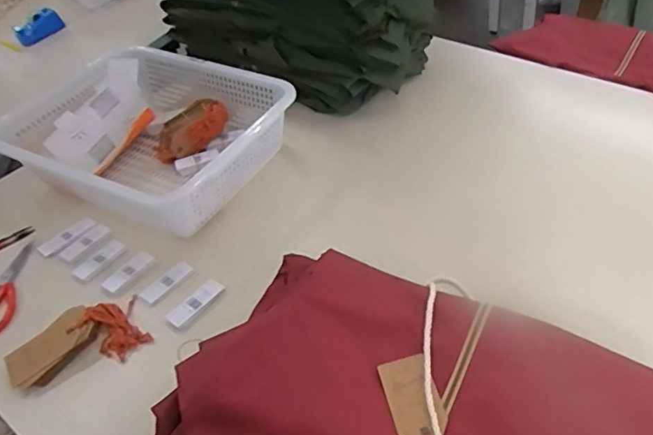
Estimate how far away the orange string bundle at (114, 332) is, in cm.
76.0
